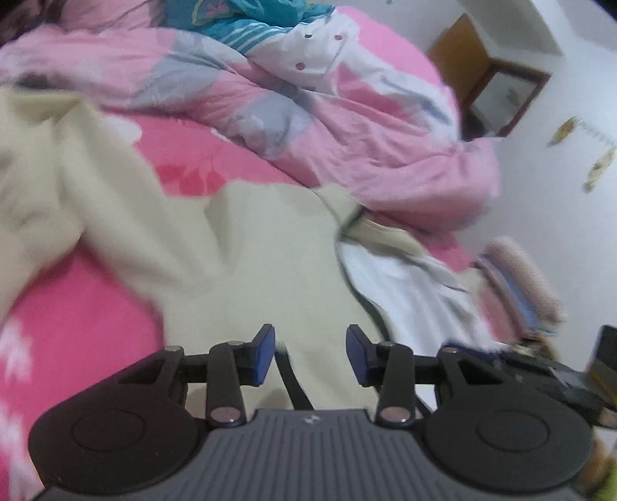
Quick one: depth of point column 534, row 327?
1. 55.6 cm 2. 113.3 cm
1
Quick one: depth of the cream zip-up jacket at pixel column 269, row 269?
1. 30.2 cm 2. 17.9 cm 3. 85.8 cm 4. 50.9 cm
1
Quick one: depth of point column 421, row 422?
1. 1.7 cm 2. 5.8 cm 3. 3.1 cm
2
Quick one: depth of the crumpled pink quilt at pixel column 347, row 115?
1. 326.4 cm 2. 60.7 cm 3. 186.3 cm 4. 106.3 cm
2
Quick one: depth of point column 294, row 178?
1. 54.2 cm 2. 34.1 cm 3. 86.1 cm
1
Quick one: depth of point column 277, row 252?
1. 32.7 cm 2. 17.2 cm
1
